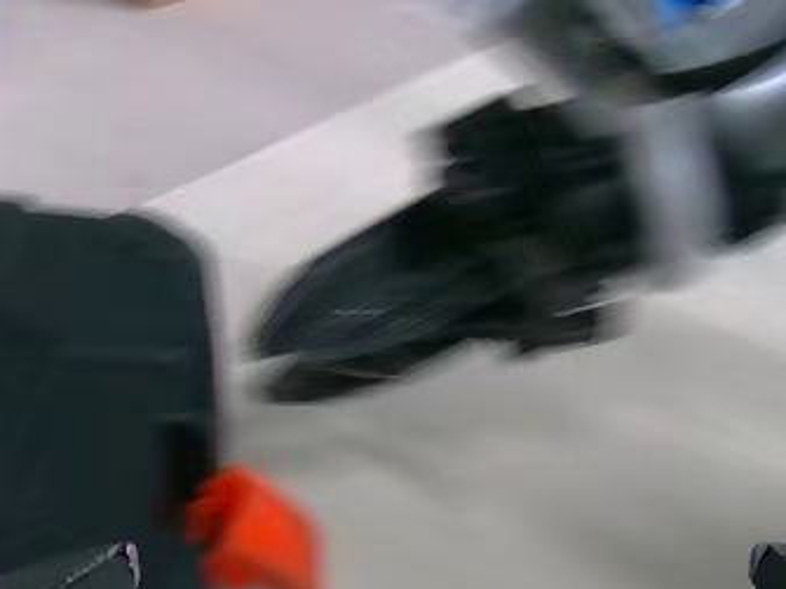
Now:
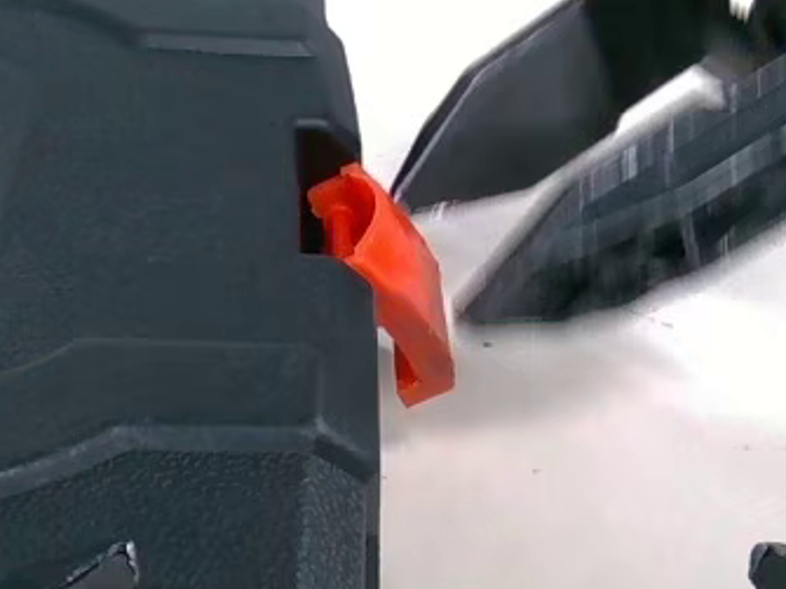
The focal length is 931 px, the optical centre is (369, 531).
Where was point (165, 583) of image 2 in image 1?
out of view
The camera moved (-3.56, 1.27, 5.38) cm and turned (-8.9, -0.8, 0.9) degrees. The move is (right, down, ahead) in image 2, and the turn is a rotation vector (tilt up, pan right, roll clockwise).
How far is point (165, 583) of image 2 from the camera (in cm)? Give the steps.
In image 1: out of view, so can't triangulate
Estimated depth ≈ 10.3 cm
